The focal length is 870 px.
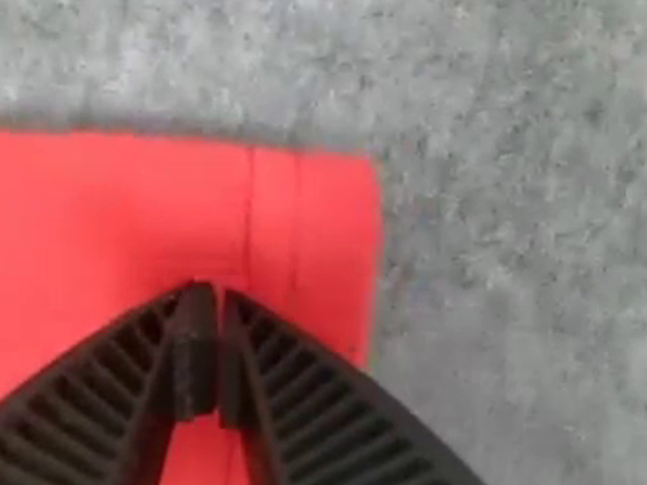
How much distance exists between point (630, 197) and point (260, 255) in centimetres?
6.7

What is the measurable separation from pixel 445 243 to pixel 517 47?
0.035 meters

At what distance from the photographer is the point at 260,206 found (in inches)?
5.16

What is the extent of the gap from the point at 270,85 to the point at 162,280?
35mm

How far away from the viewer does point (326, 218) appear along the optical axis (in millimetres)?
134

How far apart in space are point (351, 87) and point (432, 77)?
1.4 centimetres

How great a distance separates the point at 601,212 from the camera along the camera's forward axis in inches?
6.01

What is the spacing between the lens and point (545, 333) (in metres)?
0.151

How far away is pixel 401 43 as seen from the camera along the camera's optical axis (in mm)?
141

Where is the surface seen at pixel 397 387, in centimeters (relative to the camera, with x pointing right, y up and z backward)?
(1.2, -2.4, -14.5)

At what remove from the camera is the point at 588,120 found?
0.495ft

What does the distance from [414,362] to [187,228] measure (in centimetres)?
4.4

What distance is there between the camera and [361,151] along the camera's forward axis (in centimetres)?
14.0

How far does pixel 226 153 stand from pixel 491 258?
1.93 inches

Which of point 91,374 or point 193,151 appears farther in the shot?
point 193,151

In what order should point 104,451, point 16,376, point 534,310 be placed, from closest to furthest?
point 104,451
point 16,376
point 534,310

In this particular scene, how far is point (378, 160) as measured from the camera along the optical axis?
141 mm

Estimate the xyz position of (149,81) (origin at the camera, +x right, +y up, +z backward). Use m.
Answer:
(-0.027, 0.025, -0.130)

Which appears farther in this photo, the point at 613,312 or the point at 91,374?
the point at 613,312

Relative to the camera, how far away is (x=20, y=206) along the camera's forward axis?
12.4 centimetres

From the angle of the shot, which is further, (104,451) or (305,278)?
(305,278)

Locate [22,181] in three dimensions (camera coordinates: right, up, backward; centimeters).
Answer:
(-4.4, 0.9, -12.3)

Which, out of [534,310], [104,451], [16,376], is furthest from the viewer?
[534,310]
